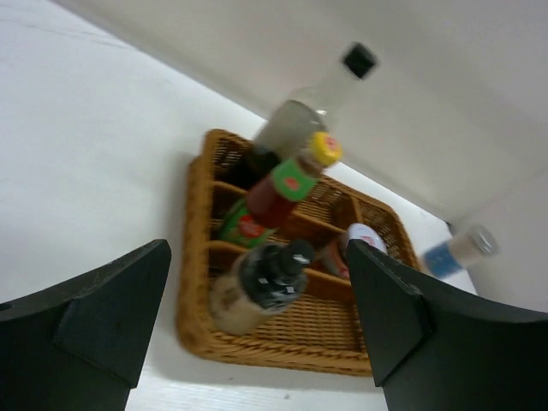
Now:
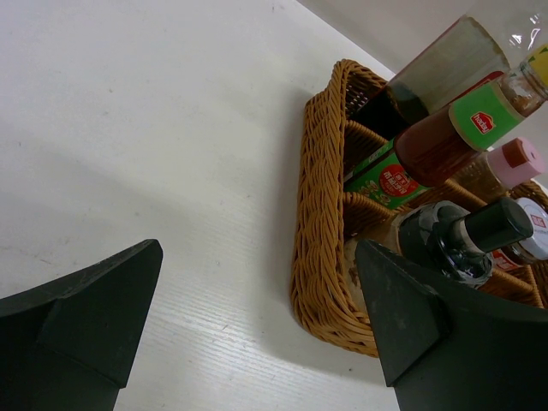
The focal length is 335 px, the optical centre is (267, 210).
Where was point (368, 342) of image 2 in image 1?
[234, 354]
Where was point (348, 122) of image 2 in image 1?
[214, 182]
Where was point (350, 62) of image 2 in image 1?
[219, 130]
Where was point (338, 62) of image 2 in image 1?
[209, 133]
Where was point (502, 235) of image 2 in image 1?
[294, 265]
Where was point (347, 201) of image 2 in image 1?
[212, 248]
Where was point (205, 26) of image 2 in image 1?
[95, 108]
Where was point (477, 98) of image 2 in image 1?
[287, 167]
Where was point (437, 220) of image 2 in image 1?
[260, 258]
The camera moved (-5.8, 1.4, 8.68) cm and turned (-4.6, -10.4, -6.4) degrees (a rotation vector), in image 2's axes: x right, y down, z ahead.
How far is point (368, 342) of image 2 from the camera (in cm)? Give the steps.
Same point in image 1: (234, 354)
Lens distortion: small
Corrected for the turn = (234, 354) rotated by (4.6, 10.4, 6.4) degrees = (281, 321)
Parallax in x = 281 - 368 = -87 px
Pixels from centre = 281 - 267 = 14 px
Depth = (focal length * move right - pixels from centre * move ahead) / parallax = (335 * (-5.8) - 14 * 8.68) / (-87) = (-1943 - 121.52) / (-87) = -2064.52 / (-87) = 23.7 cm
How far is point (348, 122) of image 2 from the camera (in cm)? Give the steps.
Same point in image 1: (214, 182)
Lens distortion: small
Corrected for the turn = (214, 182) rotated by (4.6, 10.4, 6.4) degrees = (280, 153)
Parallax in x = 280 - 348 = -68 px
Pixels from centre = 280 - 267 = 13 px
Depth = (focal length * move right - pixels from centre * move ahead) / parallax = (335 * (-5.8) - 13 * 8.68) / (-68) = (-1943 - 112.84) / (-68) = -2055.84 / (-68) = 30.2 cm
